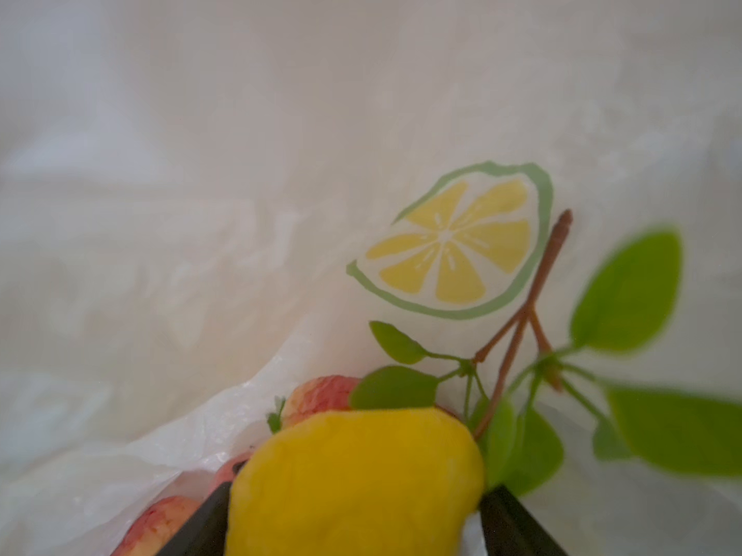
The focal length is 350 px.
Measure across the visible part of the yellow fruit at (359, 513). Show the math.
Real size ~ 5.3 cm
Edge pixels: (229, 513), (471, 513)
Size in pixels = 471 - 229 = 242 px
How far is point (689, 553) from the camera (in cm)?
10.4
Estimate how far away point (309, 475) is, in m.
0.073
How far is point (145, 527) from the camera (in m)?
0.150
